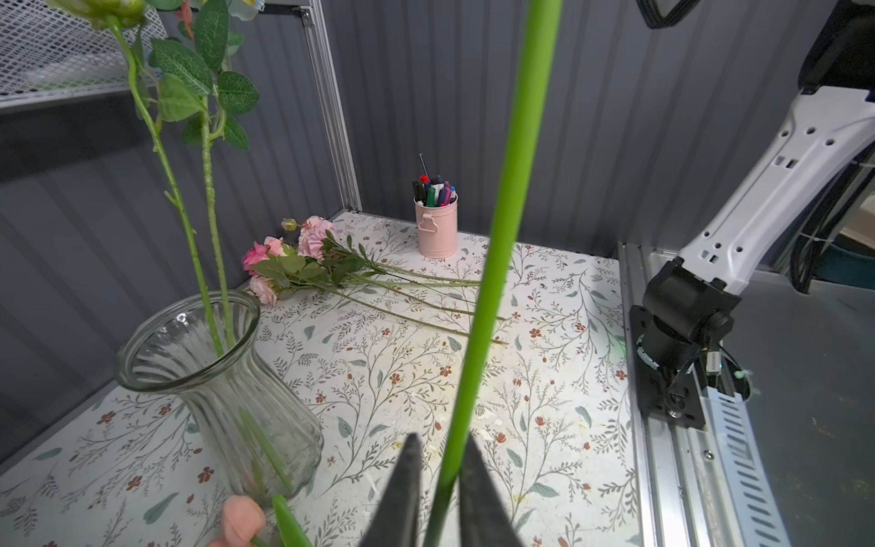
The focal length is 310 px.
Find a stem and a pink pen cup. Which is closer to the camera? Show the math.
Stem: at (114, 21), depth ~ 23.7 cm
Pink pen cup: at (435, 219), depth ~ 62.7 cm
Depths: 23.7 < 62.7
Answer: stem
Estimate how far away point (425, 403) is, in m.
0.422
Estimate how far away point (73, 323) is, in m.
0.431
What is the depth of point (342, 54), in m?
0.711
